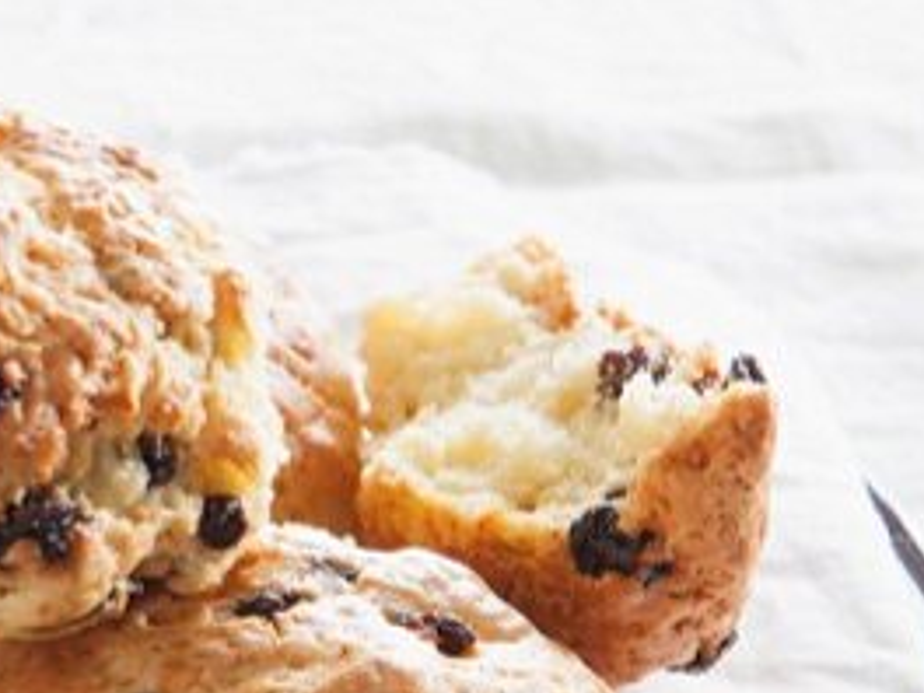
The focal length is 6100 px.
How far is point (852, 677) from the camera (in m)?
0.642
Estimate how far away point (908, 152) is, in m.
0.845
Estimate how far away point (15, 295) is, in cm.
58.1
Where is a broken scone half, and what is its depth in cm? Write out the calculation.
Location: (568, 460)
Edges: (376, 306), (747, 603)
Apparent size = √((747 - 376)² + (603 - 306)²) = 475 px
Real size ≈ 4.9 cm
Distance = focal length × real size / apparent size = 6100 × 4.9 / 475 = 62.9 cm
